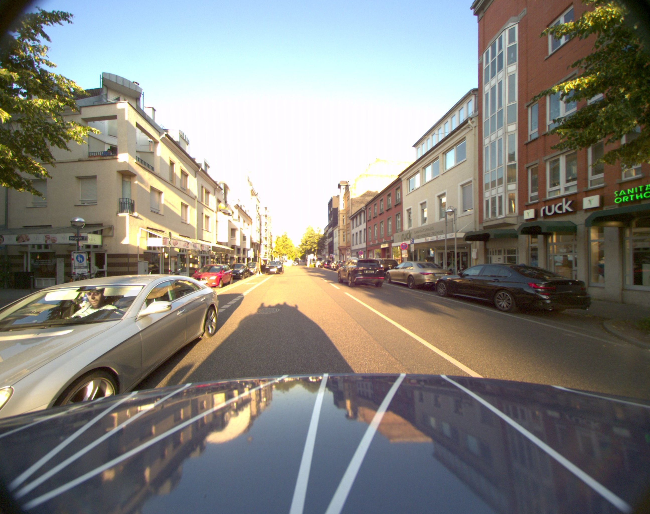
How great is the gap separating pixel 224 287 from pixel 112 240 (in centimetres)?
644

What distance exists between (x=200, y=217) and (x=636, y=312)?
2752cm

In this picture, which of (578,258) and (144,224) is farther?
(144,224)

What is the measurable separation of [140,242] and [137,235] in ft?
1.71

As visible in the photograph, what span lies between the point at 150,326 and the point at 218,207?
93.3 ft

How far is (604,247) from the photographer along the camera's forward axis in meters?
7.77

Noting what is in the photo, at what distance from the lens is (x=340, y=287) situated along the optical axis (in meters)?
13.1

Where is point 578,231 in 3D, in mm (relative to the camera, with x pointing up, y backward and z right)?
(1037, -8537, 9435)

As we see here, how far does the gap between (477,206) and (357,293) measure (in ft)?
29.9

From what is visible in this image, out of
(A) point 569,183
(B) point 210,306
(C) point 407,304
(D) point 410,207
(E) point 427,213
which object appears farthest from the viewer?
(D) point 410,207

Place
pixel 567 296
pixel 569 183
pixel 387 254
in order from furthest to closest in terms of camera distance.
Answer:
1. pixel 387 254
2. pixel 569 183
3. pixel 567 296

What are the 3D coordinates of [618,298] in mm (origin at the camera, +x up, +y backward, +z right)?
(-1290, -7516, 9632)

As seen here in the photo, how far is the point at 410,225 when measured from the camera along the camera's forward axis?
22.2 m

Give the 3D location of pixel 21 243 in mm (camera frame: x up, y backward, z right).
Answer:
(842, -12012, -16033)

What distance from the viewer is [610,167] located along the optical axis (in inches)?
161

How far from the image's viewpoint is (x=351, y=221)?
4408 centimetres

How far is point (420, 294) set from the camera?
11057 millimetres

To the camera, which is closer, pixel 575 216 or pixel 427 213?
pixel 575 216

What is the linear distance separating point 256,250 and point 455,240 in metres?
48.2

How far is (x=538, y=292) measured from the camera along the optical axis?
5926 millimetres

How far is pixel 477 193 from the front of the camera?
44.1 ft

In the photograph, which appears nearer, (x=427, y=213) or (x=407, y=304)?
(x=407, y=304)

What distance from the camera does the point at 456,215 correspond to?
50.0 feet
